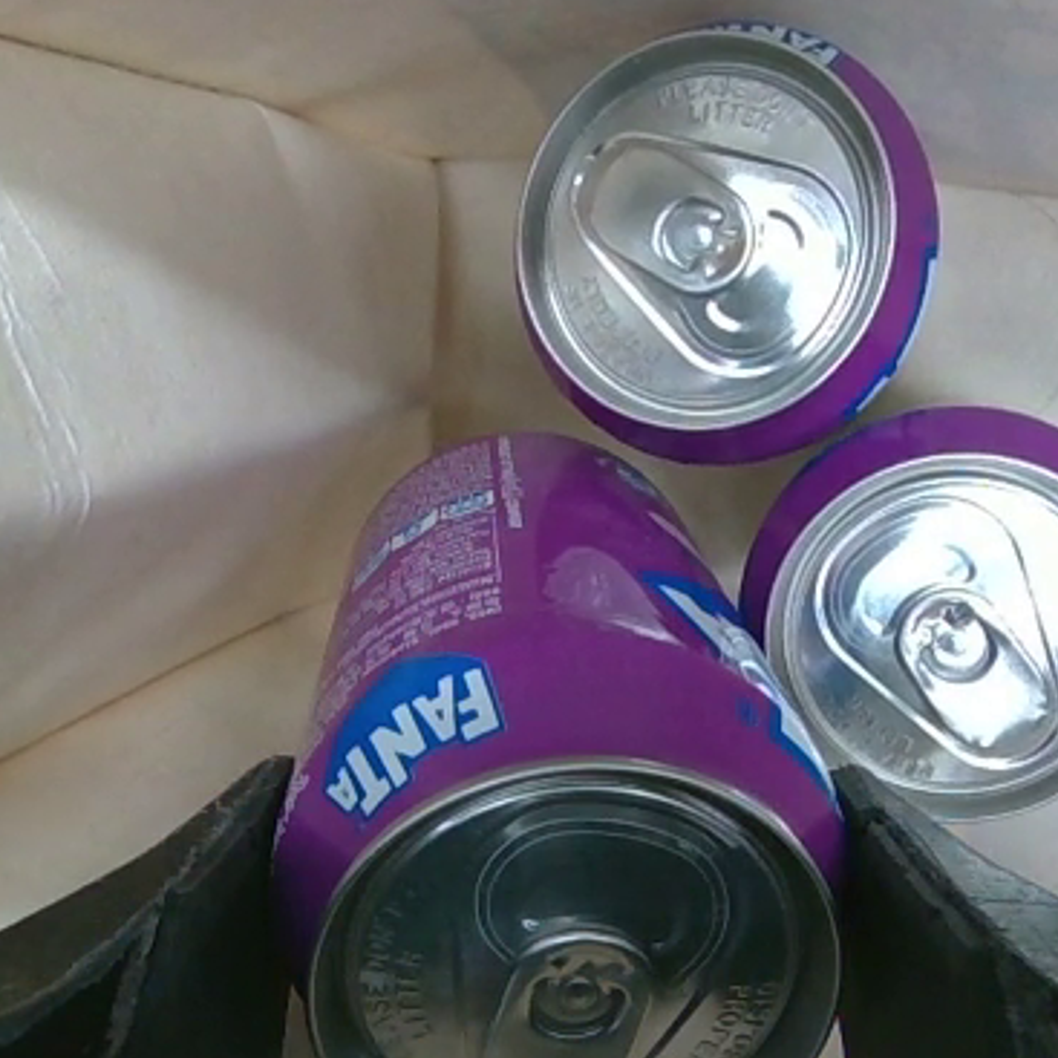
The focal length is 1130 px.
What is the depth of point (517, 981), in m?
0.114
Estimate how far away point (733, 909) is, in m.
0.114
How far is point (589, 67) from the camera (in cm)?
20.3
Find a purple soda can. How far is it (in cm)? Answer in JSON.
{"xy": [560, 840], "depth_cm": 10.8}
